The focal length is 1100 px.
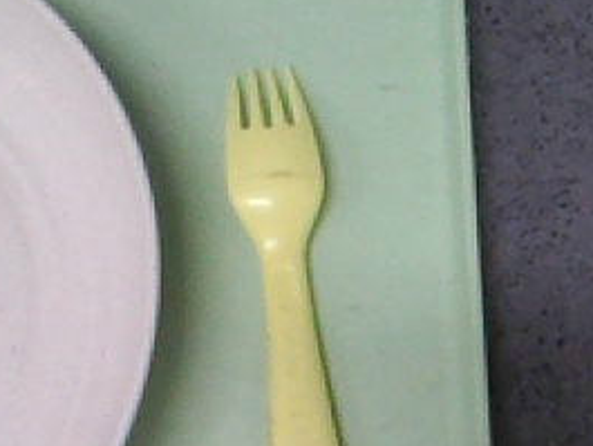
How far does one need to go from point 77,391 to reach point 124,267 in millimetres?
34

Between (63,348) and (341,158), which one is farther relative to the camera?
(341,158)

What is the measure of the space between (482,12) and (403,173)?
5.7 cm

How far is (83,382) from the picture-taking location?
10.80 inches

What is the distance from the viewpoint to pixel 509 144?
30.7cm

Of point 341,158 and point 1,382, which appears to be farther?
point 341,158

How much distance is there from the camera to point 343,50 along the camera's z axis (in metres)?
0.317

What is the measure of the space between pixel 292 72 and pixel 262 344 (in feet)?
0.259

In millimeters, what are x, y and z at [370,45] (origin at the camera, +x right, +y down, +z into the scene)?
(21, -50, 317)

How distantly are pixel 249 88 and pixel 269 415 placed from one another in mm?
93

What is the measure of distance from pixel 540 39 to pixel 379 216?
0.072 metres

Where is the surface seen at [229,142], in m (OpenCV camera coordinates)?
(-0.018, -0.022, 0.304)

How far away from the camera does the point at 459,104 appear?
0.301m

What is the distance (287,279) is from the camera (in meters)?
0.290

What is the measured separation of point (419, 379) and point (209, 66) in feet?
0.353

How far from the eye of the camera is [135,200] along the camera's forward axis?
0.273m

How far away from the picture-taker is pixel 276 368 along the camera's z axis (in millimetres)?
281

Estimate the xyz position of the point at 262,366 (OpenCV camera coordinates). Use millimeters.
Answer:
(-9, 37, 284)

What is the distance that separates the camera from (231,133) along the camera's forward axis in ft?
1.000

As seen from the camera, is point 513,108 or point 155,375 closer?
point 155,375

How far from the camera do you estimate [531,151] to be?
1.004 feet
